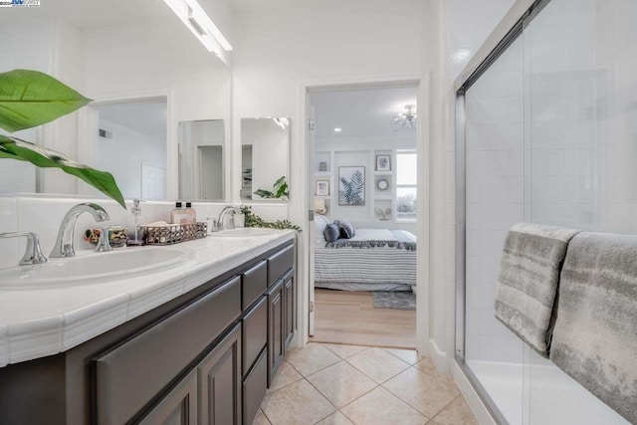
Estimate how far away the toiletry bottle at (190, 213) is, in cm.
158.1
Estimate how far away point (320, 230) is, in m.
3.625
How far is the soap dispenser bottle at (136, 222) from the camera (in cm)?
119.5
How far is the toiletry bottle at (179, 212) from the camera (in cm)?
152.4
